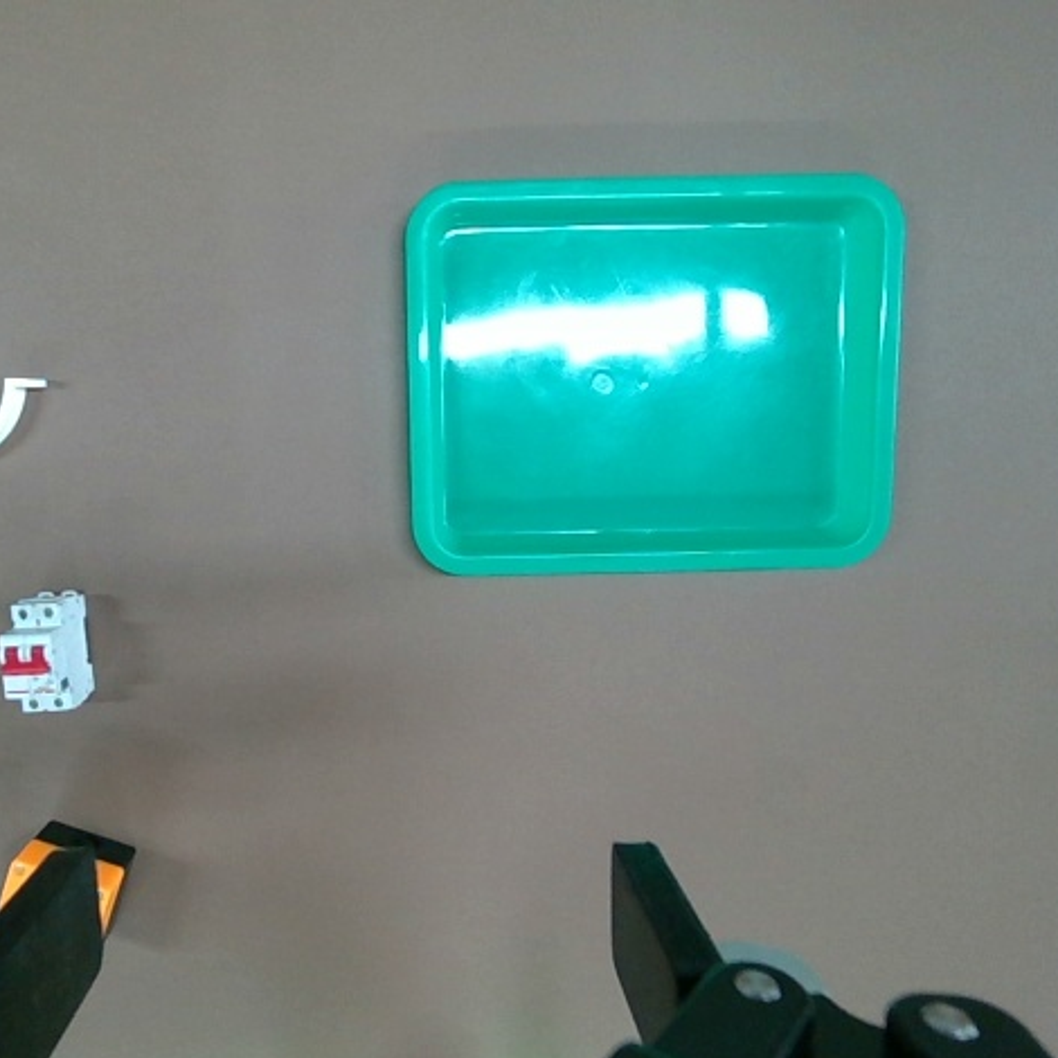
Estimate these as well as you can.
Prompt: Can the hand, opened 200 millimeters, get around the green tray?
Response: no

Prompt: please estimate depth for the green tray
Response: 610 millimeters

